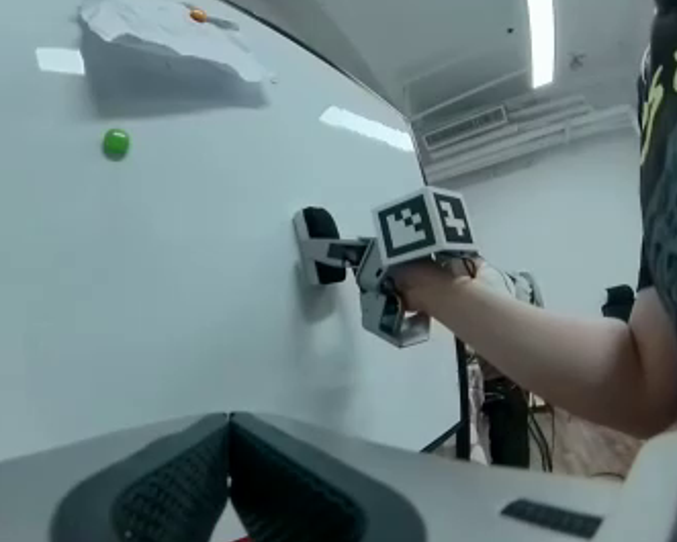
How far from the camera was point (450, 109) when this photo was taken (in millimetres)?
3805

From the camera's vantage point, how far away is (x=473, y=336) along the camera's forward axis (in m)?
0.334

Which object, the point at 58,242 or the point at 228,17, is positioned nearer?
the point at 58,242

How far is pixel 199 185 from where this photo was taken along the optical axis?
1.074 feet

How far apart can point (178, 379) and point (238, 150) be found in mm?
307

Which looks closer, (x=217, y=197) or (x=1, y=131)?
(x=1, y=131)

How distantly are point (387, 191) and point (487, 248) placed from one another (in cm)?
379.4

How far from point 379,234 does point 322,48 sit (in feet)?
10.218

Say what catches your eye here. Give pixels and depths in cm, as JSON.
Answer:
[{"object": "green magnet", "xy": [115, 146], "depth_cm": 24.8}, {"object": "eraser", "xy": [320, 221], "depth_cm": 43.6}]

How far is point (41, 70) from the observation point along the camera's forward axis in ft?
0.625

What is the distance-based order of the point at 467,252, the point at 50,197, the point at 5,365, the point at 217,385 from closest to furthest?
1. the point at 5,365
2. the point at 50,197
3. the point at 217,385
4. the point at 467,252

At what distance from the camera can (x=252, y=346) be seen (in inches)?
13.22

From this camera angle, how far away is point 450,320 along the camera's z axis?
1.129ft

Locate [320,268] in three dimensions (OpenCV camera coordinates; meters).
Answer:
(-0.024, -0.003, 0.427)

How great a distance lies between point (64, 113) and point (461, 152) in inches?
171.30

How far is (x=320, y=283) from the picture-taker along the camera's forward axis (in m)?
0.428

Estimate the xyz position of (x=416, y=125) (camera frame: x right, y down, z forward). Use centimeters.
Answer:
(111.1, -189.0, 406.2)

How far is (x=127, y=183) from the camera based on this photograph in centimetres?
25.7
